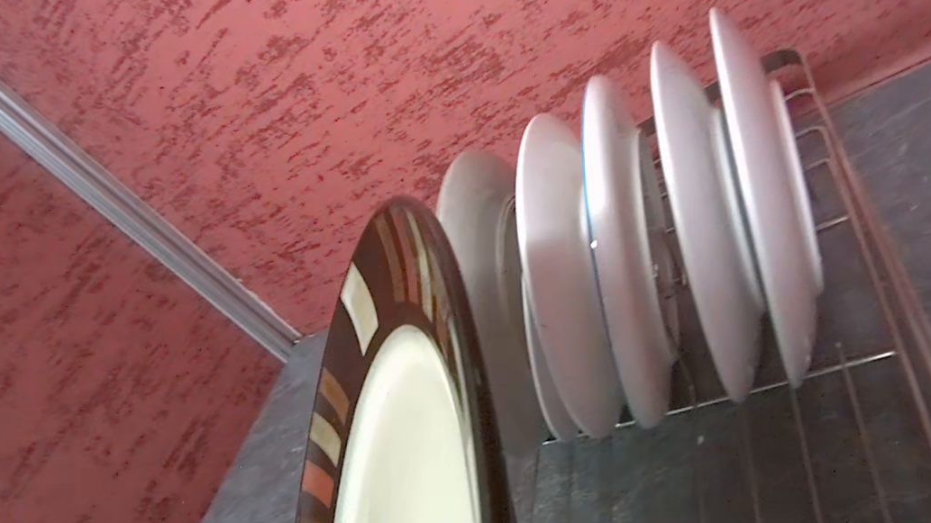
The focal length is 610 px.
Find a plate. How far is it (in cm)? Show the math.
Location: (564, 302)
Edge pixels: (535, 117), (589, 434)
Span in pixels = √((589 - 535)² + (434 - 117)²) = 322 px
Real span ≈ 17.8 cm
Depth = focal length · real span / span in pixels = 610 · 17.8 / 322 = 33.7 cm
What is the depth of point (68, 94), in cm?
75.2
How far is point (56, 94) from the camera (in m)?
0.757
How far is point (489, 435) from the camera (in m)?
0.091
